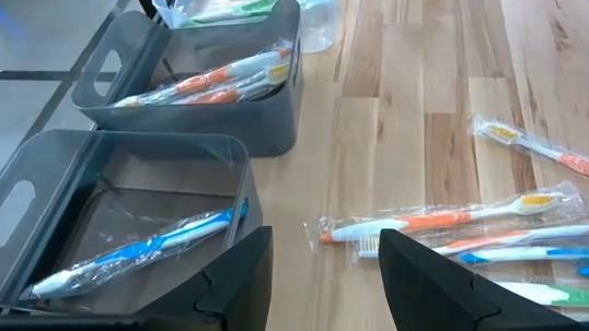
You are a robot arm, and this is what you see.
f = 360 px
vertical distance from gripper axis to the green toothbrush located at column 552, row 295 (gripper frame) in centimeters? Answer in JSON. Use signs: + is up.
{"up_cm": -9.5}
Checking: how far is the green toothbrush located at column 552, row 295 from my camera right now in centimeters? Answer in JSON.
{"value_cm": 23.9}
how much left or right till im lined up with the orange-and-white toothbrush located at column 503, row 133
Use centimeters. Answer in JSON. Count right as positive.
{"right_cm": 17.3}
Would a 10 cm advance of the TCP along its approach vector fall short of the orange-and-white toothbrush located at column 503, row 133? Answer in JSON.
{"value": true}
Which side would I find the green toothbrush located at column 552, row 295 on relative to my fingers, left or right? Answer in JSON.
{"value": "right"}
